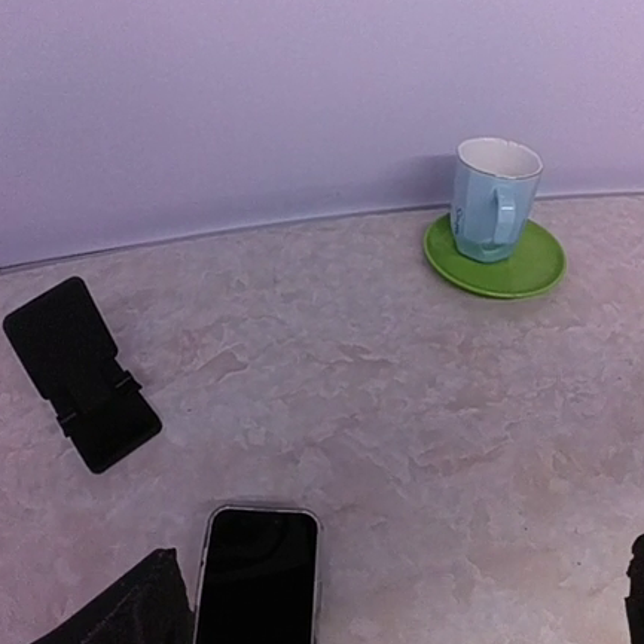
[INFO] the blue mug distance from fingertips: 0.41 meters
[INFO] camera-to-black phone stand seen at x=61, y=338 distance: 0.31 meters
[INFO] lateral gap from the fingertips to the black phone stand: Left 0.24 meters
